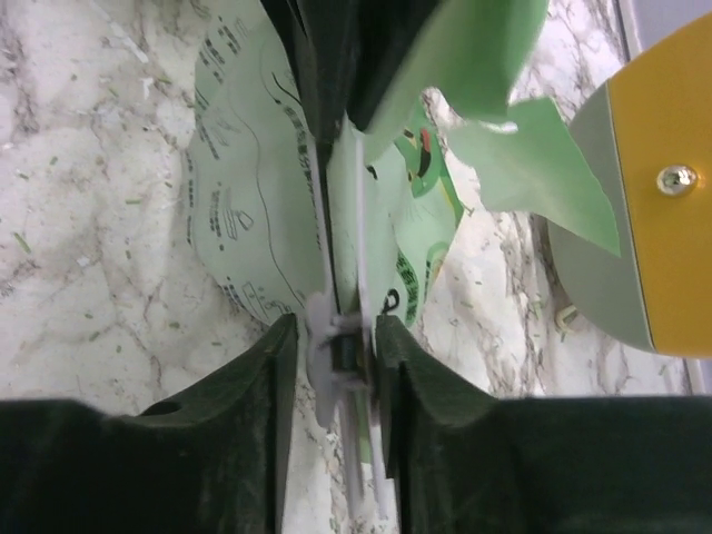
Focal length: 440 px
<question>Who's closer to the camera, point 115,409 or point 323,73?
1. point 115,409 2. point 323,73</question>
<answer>2. point 323,73</answer>
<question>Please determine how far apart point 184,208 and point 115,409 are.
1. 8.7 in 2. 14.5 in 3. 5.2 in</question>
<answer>3. 5.2 in</answer>
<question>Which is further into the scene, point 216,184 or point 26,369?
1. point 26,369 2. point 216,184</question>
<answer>1. point 26,369</answer>
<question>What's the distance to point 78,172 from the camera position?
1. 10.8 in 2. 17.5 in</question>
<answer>1. 10.8 in</answer>
